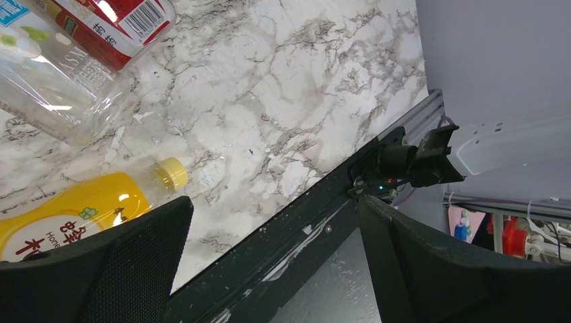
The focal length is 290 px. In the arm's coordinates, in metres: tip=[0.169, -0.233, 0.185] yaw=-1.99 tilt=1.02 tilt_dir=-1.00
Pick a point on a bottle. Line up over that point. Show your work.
Bottle: pixel (62, 91)
Going straight down, the gripper lands at: (168, 176)
Offset right in the picture ≈ -0.075 m
Offset up in the picture ≈ 0.062 m
Picture right, in the arm's axes = (cos(yaw), sin(yaw)) = (cos(-1.99), sin(-1.99)) = (-0.407, -0.913)
Picture up, in the arm's axes = (-sin(yaw), cos(yaw)) = (0.913, -0.407)
Move = offset right · picture right + offset up · picture up = -0.075 · (-0.407, -0.913) + 0.062 · (0.913, -0.407) = (0.087, 0.043) m
Target = tip + move = (0.169, -0.233) + (0.087, 0.043) = (0.256, -0.190) m
Length of the move = √(0.087² + 0.043²) = 0.097 m
Lined up before the move (within 0.02 m)? 0.097 ≥ 0.02, so no
